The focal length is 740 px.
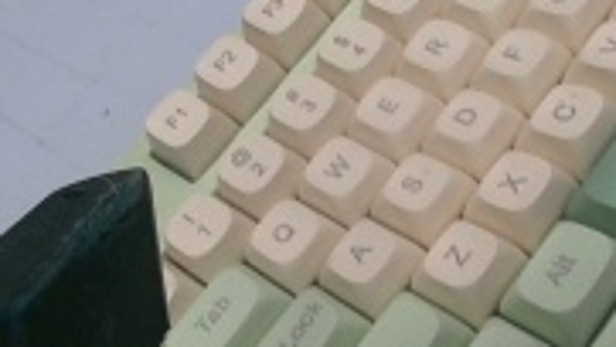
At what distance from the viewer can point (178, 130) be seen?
0.187m

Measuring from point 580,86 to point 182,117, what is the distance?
0.095 m

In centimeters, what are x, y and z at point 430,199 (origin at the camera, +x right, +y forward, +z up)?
(2.6, 15.1, -0.5)

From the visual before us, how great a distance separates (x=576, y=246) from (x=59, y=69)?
0.231m

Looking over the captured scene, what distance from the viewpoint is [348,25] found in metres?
0.185

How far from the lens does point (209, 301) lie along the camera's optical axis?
158 mm

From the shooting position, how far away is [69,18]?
1.059 feet

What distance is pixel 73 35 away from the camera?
314 mm

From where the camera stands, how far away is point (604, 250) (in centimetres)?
12.9

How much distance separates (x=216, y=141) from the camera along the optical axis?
0.617 feet

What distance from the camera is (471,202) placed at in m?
0.149

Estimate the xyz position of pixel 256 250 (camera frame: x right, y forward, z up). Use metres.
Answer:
(-0.011, 0.161, -0.017)

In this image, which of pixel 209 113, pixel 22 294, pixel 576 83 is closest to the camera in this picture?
pixel 22 294

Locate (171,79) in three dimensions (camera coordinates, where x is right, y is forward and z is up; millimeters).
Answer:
(-46, 268, 32)

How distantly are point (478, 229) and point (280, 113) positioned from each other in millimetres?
59

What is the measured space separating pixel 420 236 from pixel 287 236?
0.096ft

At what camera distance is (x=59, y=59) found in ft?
1.011

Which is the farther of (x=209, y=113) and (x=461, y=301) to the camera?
(x=209, y=113)

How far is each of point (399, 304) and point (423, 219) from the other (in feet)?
0.065

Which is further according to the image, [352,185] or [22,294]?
[352,185]

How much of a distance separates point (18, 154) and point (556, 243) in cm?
21.3

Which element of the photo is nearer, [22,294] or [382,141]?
[22,294]

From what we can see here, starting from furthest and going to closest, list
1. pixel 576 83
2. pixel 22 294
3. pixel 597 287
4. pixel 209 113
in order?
1. pixel 209 113
2. pixel 576 83
3. pixel 597 287
4. pixel 22 294
